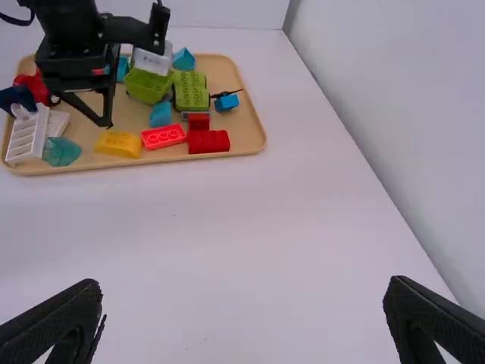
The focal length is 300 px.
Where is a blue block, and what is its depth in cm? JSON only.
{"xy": [226, 101], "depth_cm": 50.2}
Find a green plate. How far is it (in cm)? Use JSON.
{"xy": [190, 91], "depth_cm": 51.2}
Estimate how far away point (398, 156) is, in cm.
49.9
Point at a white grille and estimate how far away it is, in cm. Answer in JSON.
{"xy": [28, 138], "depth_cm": 39.3}
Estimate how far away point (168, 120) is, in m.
0.463
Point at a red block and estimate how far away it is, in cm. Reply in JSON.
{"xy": [208, 142], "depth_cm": 45.4}
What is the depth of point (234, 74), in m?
0.599
